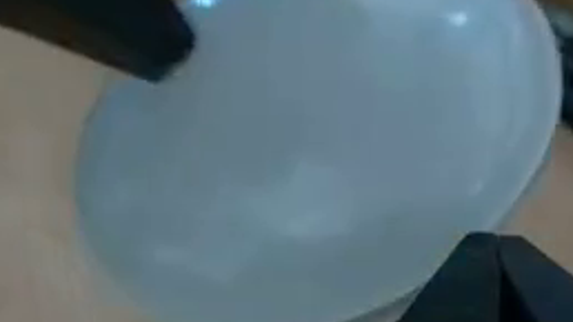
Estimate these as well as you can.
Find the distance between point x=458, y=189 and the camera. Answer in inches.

4.9 inches

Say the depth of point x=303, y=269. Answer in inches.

5.0 inches

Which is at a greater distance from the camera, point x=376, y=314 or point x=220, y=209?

point x=220, y=209

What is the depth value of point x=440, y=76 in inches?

5.3 inches

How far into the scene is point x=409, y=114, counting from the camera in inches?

5.3 inches

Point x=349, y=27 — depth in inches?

5.9 inches

